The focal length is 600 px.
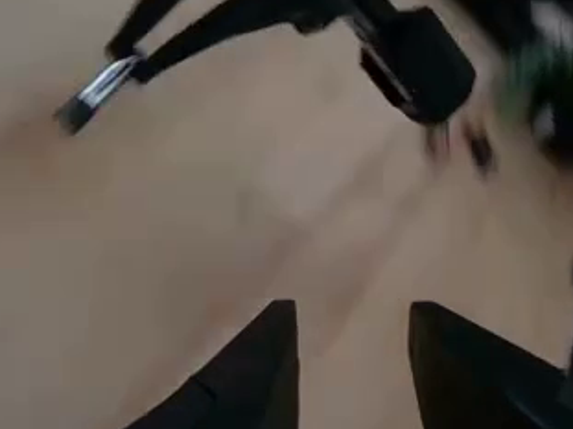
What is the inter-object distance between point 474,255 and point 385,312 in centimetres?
10.1

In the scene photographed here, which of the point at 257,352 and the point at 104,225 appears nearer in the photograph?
the point at 257,352

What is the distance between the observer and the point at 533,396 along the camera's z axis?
0.222 feet

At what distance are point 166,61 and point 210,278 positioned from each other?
0.368 feet

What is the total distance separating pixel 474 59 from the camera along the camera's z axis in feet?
1.775

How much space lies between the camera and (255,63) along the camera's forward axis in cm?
38.8

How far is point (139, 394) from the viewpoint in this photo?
9.92 inches

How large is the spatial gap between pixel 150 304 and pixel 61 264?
42 millimetres

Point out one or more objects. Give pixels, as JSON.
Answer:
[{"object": "battery", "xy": [98, 89]}]

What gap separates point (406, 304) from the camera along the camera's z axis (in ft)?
1.159

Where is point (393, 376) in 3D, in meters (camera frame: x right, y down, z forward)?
(0.058, 0.089, 0.324)

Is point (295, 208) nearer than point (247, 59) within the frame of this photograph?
Yes

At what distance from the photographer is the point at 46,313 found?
0.818 ft

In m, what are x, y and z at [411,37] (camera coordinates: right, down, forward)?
(0.046, -0.065, 0.218)

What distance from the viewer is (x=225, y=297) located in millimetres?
296

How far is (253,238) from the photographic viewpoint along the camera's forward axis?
0.320 m

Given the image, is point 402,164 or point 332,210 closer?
point 332,210

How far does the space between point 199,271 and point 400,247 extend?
0.139 meters
